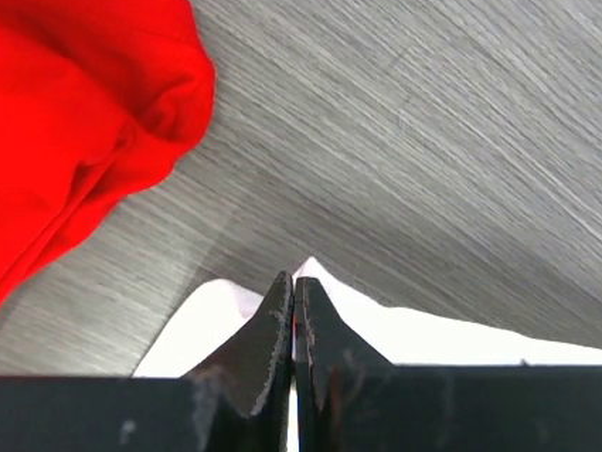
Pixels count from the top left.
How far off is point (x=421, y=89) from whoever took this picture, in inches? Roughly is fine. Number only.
9
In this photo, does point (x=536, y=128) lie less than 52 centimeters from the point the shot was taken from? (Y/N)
Y.
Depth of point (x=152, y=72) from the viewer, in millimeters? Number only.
183
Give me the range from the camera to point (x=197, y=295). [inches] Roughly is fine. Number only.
9
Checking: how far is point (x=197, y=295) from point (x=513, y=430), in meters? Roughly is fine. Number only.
0.19
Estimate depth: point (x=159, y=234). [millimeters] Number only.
209
